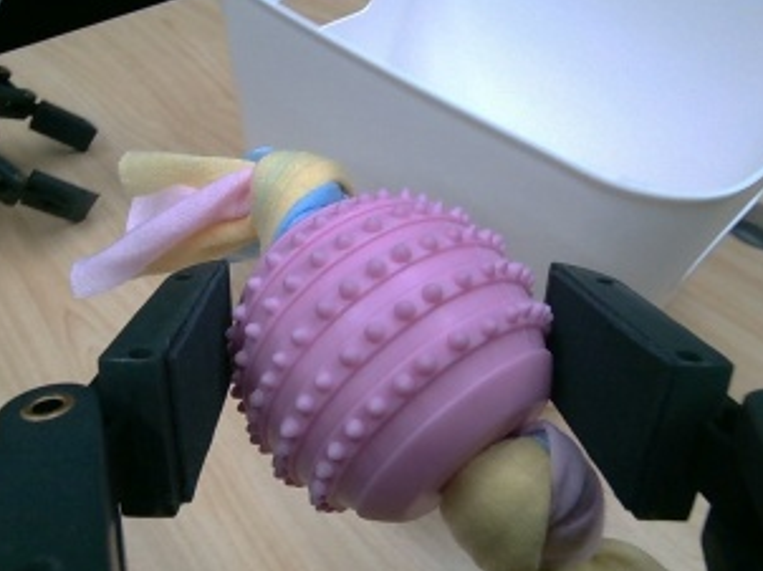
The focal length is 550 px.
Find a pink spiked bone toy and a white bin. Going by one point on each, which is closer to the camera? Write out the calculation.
Pink spiked bone toy: at (392, 360), depth ≈ 7.8 cm
White bin: at (589, 107), depth ≈ 33.0 cm
Depths: 7.8 < 33.0
Closer: pink spiked bone toy
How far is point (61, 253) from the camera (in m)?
0.337
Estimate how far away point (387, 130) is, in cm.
21.3
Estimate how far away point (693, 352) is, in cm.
7.1
